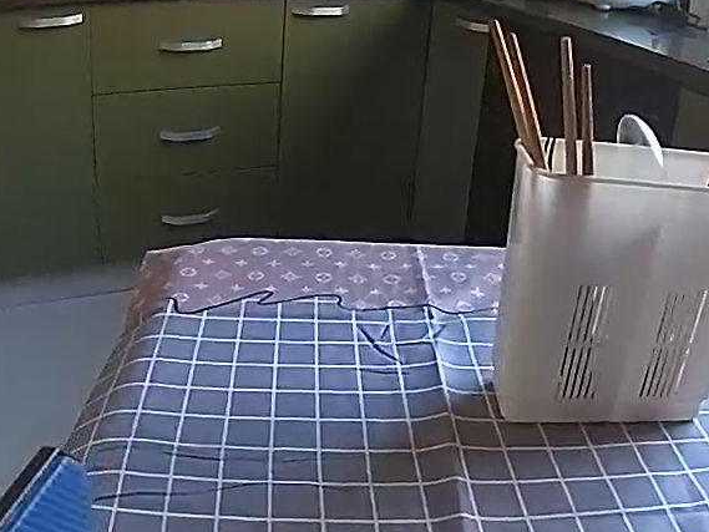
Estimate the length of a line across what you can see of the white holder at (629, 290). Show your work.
Physical size ≈ 17.5 cm
Edges: (619, 419), (651, 130)
Apparent size = √((651 - 619)² + (419 - 130)²) = 291 px
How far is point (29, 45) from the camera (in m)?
1.544
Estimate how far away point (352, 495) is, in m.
0.382
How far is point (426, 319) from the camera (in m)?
0.549
